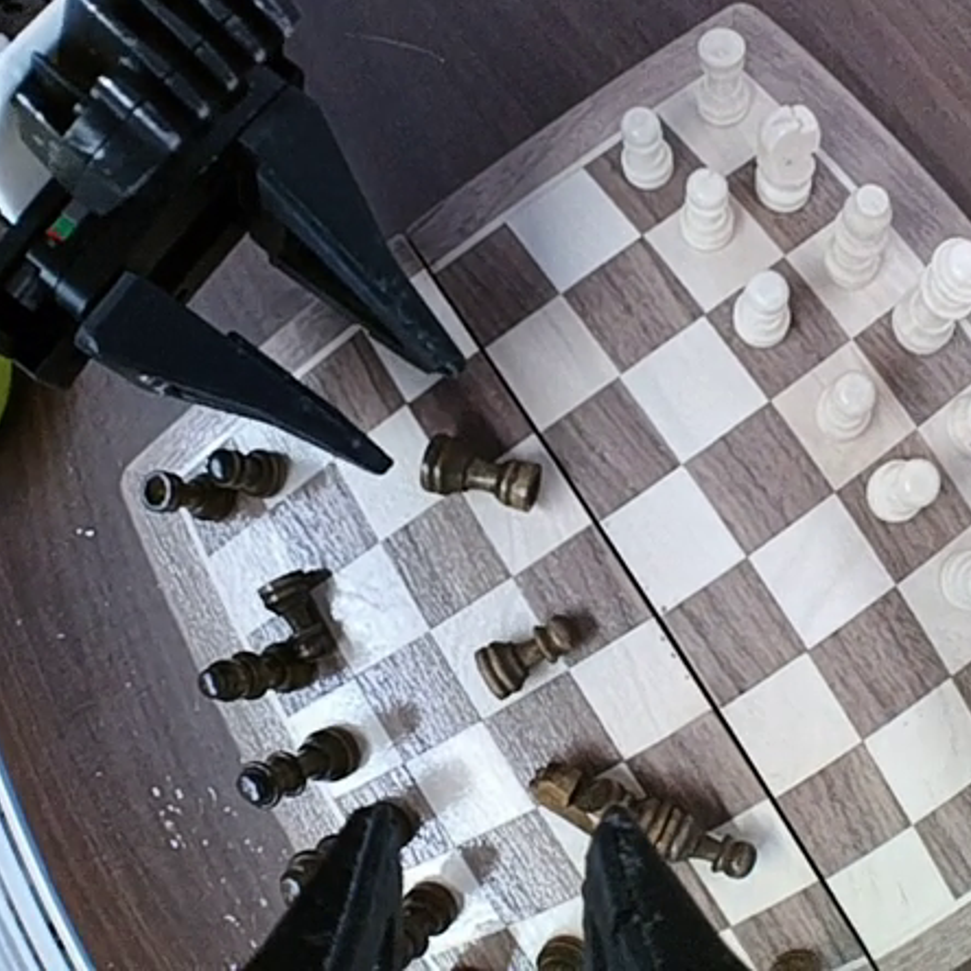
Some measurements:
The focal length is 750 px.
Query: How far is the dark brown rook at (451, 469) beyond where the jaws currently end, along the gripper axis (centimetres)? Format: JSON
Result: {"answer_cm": 12.1}
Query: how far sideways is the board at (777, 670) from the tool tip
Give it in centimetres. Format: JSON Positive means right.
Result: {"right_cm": 7.7}
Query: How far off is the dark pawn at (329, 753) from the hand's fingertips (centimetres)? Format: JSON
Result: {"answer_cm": 12.7}
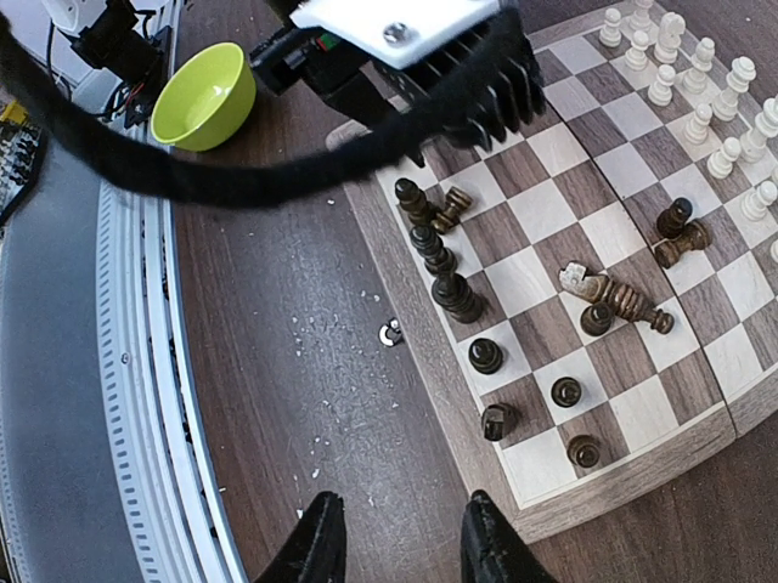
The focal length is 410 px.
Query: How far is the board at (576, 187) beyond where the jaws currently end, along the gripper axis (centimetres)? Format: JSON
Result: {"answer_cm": 15.7}
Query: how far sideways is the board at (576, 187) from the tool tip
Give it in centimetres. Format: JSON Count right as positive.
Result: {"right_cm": 10.1}
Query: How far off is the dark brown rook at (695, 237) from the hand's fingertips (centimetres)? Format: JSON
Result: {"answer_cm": 19.1}
